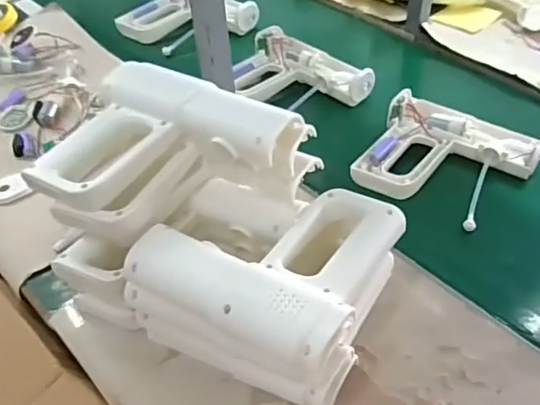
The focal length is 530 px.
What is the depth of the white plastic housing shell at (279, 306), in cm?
48.5
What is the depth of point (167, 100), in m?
0.459
